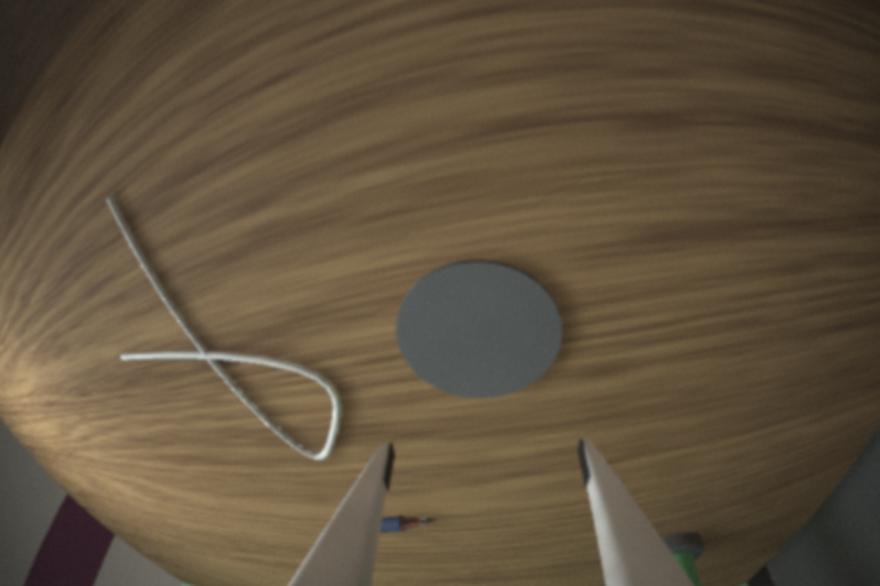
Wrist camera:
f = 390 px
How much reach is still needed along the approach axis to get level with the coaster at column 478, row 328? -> roughly 7.1 cm
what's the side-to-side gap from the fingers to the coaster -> left by 0.3 cm
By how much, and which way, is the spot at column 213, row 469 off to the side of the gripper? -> left by 26.9 cm
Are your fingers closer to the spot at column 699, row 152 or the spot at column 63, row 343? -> the spot at column 699, row 152
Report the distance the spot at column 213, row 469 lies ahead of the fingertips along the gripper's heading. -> roughly 8.6 cm
